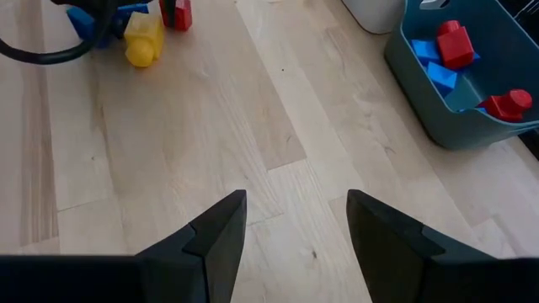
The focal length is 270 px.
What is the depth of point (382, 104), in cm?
34.8
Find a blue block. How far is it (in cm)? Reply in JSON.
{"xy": [442, 76], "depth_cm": 33.9}
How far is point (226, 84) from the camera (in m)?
0.320
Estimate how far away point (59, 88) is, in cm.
28.2
